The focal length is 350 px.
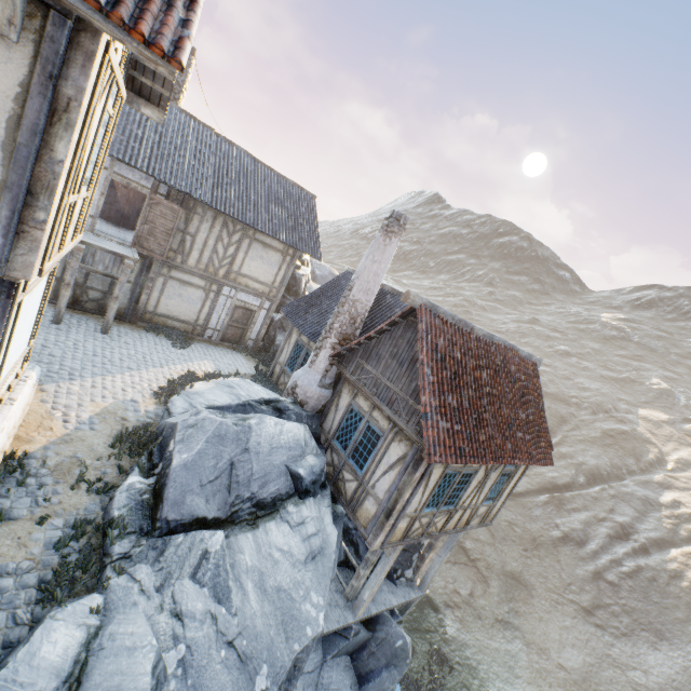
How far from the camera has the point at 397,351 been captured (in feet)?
30.5

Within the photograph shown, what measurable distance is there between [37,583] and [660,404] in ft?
217

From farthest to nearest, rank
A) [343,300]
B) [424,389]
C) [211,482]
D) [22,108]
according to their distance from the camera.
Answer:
[343,300]
[424,389]
[211,482]
[22,108]

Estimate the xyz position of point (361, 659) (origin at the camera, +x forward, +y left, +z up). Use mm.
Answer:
(10977, -497, -9965)

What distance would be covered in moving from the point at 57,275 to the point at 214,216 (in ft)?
20.0

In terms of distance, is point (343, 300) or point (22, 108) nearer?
point (22, 108)

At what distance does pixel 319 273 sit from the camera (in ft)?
138

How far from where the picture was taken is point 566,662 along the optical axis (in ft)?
63.5

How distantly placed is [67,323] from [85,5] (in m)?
11.7

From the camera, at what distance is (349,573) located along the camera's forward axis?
38.0 feet

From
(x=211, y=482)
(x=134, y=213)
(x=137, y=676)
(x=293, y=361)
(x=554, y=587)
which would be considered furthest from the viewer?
(x=554, y=587)

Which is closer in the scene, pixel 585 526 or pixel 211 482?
pixel 211 482

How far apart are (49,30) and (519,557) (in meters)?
32.2

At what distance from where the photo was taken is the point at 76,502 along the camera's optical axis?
248 inches

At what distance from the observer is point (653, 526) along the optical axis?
27906 mm

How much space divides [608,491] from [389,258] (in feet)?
110

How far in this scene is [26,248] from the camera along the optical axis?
4184 mm

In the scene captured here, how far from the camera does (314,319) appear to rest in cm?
1413

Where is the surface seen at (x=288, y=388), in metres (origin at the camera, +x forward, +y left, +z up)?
(11.48, 1.88, -1.42)

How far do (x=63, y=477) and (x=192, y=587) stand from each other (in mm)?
3434

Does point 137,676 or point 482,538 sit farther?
point 482,538

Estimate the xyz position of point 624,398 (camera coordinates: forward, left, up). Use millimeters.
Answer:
(48656, -39305, -7527)

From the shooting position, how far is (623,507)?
29297 mm
